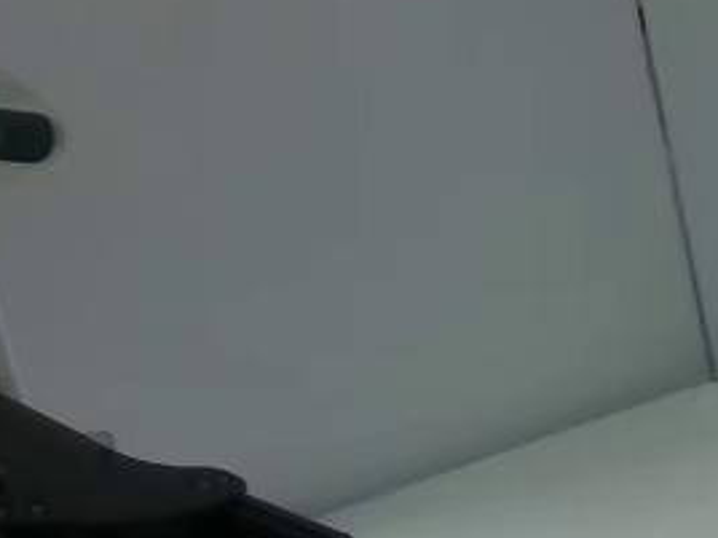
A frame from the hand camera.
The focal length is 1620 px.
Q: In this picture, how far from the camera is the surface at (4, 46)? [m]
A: roughly 0.889 m
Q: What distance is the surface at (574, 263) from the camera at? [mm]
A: roughly 1000 mm
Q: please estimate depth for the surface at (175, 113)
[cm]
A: roughly 91.8 cm
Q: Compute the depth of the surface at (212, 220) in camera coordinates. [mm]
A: roughly 929 mm
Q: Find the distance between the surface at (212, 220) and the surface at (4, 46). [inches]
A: roughly 5.6 in
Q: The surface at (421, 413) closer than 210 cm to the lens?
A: yes
